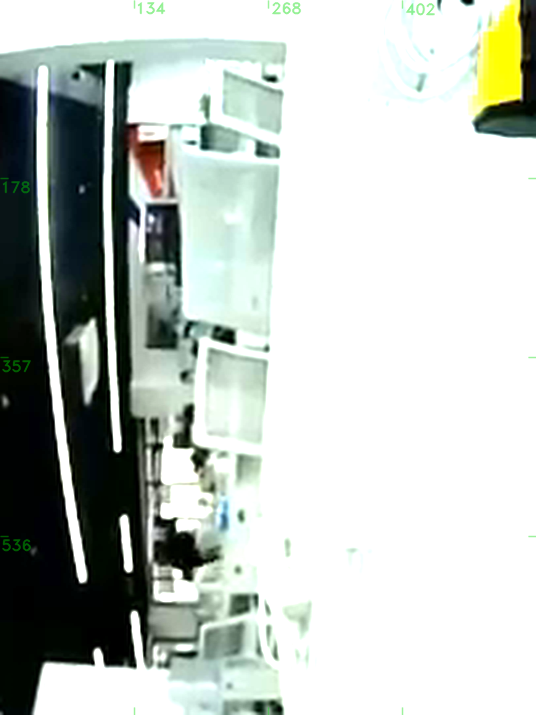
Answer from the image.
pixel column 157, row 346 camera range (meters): 4.7
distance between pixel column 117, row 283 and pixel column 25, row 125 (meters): 1.6
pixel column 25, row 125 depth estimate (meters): 4.0
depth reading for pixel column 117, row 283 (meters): 4.7
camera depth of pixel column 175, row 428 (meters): 4.7
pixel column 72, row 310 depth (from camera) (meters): 4.8
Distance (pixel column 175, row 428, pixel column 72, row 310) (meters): 1.4
